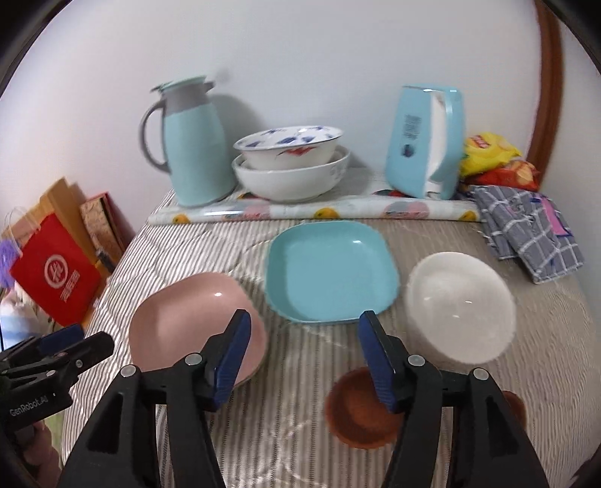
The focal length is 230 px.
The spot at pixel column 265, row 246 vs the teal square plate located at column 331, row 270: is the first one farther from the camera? Yes.
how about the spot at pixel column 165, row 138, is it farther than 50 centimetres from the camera No.
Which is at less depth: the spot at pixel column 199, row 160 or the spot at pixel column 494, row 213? The spot at pixel column 494, row 213.
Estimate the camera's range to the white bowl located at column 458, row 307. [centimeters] 21.2 centimetres.
